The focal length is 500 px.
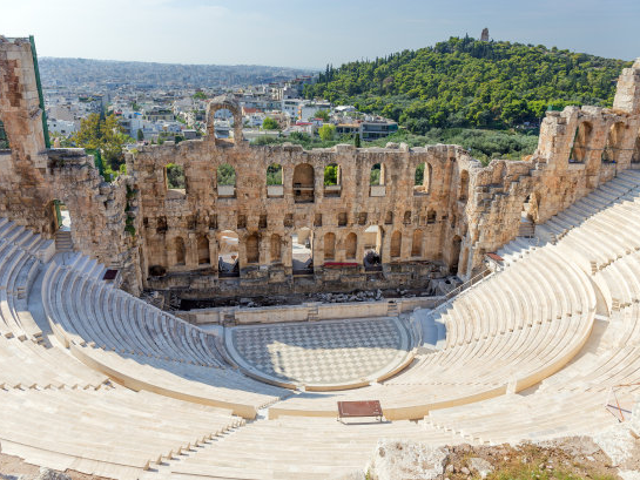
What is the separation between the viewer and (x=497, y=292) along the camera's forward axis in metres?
22.7

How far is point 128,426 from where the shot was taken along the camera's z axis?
462 inches

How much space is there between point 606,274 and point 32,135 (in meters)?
25.0

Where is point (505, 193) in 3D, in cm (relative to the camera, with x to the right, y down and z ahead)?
(949, -240, 2555)

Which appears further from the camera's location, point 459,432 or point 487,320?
point 487,320

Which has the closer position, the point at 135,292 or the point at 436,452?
the point at 436,452

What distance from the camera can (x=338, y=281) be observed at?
28.1 m

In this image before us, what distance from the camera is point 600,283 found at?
2064 cm

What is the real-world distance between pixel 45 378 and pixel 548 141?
24739 millimetres

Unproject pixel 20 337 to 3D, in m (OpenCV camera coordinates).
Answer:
(-9.05, 2.95, 15.22)

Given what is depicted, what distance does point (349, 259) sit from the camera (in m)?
29.3

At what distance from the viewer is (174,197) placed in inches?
1016

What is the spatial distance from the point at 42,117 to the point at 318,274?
15.5m

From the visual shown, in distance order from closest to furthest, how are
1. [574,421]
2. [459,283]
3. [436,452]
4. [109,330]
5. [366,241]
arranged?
[436,452], [574,421], [109,330], [459,283], [366,241]

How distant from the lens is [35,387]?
12.9 metres

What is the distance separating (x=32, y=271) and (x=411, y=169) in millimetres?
18688

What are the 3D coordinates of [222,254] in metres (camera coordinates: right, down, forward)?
(-6.14, 0.89, 31.61)

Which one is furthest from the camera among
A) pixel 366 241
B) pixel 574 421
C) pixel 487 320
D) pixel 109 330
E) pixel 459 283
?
pixel 366 241

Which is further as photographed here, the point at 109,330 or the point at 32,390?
the point at 109,330

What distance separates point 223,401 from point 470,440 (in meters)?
6.82

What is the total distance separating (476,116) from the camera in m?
76.9

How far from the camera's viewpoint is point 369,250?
104 ft

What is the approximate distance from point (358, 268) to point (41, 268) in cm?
1582
